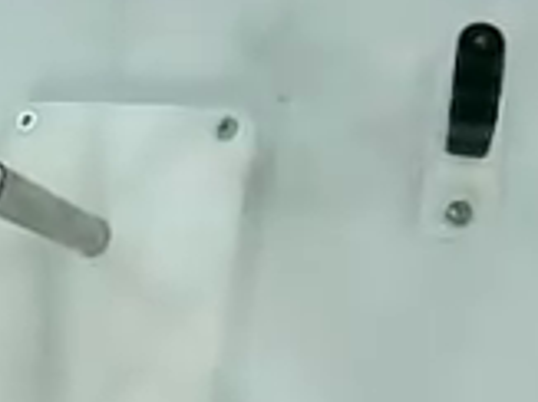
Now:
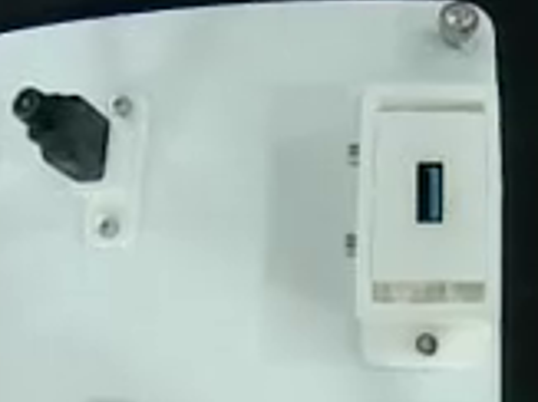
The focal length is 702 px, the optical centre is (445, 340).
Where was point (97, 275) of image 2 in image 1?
[432, 268]
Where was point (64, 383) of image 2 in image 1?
[375, 396]
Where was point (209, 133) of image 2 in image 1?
out of view
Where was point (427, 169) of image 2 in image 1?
out of view
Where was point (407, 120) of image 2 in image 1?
out of view
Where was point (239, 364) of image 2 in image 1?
out of view
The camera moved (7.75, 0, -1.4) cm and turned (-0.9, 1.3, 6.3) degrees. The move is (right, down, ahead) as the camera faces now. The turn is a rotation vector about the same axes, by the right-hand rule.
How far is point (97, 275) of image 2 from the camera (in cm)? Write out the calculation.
Match in image 1: (432, 268)
Lens distortion: too large to triangulate
Estimated depth ≈ 15.6 cm
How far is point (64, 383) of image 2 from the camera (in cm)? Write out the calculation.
Match in image 1: (375, 396)
Lens distortion: too large to triangulate
Estimated depth ≈ 15.4 cm
